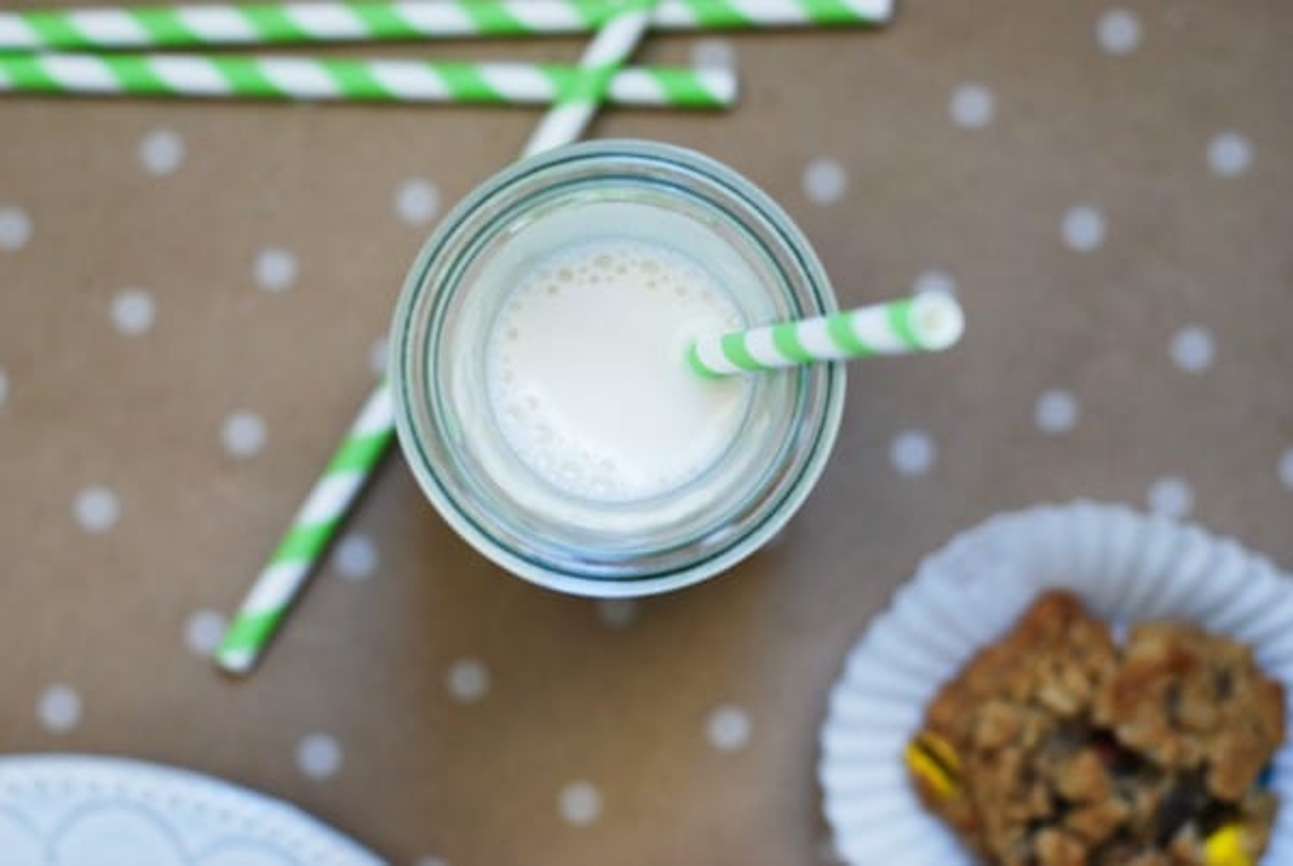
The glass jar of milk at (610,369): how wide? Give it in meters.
I'd put it at 0.066m.
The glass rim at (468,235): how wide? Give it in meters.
I'd put it at 0.065m.
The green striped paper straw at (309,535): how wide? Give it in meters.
I'd put it at 0.007m.
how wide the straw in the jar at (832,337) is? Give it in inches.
About 0.2in.
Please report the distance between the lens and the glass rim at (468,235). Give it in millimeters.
Its depth is about 358mm.
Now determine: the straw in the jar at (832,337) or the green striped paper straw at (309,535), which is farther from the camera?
The green striped paper straw is farther.
